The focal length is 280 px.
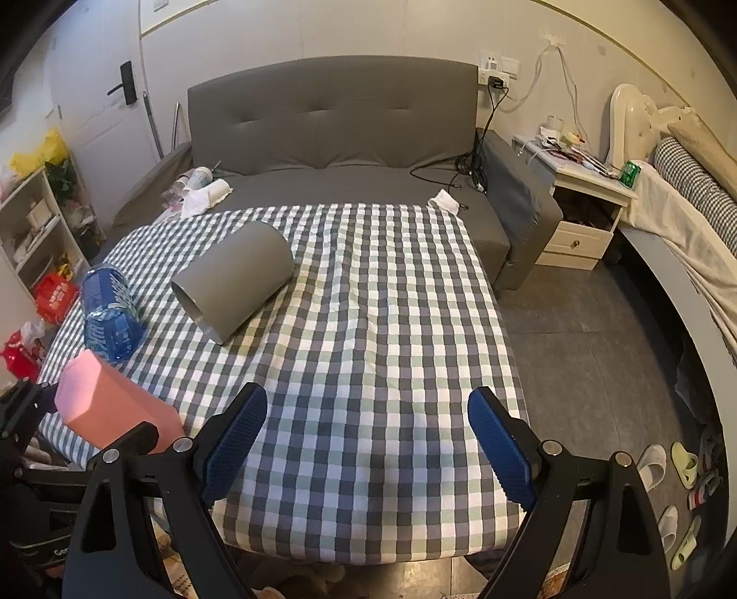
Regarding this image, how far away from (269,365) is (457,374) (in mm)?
150

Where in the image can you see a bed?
[691,207]

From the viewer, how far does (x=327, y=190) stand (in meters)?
0.85

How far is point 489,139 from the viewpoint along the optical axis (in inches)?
32.32

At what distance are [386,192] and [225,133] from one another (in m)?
0.73

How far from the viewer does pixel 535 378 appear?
2.459 feet

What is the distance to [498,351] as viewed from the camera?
22.6cm

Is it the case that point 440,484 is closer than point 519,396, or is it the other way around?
point 440,484

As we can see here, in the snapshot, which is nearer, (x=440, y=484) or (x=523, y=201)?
(x=440, y=484)

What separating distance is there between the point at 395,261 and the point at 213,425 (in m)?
0.25

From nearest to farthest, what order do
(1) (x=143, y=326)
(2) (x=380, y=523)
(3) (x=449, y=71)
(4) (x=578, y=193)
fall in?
(2) (x=380, y=523) < (1) (x=143, y=326) < (3) (x=449, y=71) < (4) (x=578, y=193)

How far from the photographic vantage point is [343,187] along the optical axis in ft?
2.80

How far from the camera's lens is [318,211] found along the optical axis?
369 millimetres

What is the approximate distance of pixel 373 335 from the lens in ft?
0.78

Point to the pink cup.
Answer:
(114,409)

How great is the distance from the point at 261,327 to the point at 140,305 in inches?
7.21

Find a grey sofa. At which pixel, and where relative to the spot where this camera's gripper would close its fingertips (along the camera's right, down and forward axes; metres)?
(331, 120), offset (-0.138, -0.734, 0.746)

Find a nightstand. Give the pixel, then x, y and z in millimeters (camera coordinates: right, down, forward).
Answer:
[585,207], at (1007, -472, 970)

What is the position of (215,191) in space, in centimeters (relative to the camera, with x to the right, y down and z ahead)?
(-53.2, -41.0, 82.4)

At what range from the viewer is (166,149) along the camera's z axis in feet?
3.18

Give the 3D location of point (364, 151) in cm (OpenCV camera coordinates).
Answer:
(-1.6, -59.1, 95.2)
